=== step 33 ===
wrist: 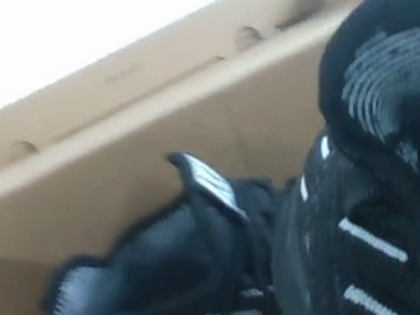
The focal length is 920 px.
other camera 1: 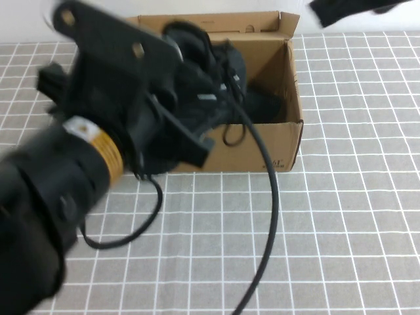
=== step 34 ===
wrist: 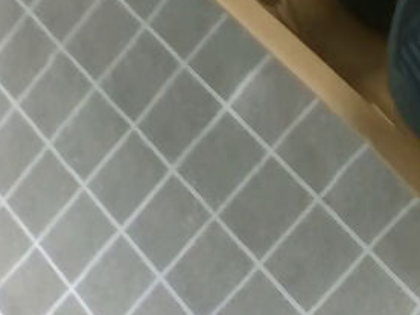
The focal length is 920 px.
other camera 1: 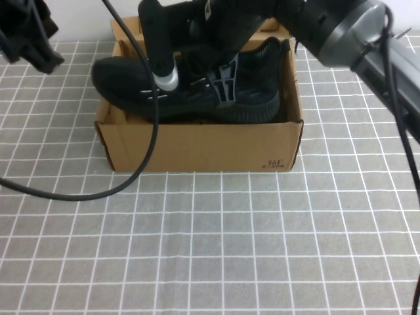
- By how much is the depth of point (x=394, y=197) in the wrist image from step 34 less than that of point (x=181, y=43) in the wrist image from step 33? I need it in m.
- 0.229 m
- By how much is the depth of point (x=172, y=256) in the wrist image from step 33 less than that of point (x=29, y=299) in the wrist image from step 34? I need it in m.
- 0.081 m
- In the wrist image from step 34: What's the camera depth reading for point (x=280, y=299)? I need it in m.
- 0.491 m
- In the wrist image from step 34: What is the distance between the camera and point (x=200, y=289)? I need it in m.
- 0.516 m
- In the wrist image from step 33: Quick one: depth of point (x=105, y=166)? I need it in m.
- 0.494 m
